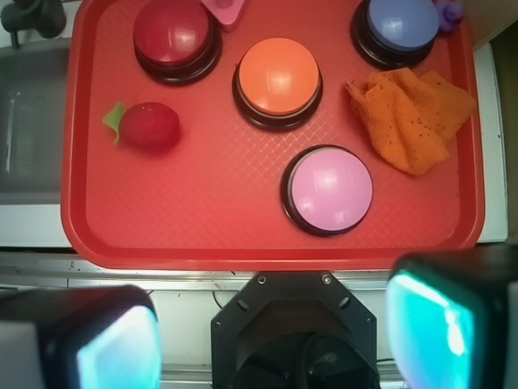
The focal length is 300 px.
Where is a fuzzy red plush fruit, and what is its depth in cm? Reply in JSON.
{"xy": [149, 126], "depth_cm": 24.4}
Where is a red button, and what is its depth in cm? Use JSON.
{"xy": [176, 36], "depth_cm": 25.6}
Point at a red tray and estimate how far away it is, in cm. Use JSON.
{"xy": [206, 229], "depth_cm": 27.9}
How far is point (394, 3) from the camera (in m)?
0.263
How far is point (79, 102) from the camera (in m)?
0.272
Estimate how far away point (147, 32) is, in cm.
25.6
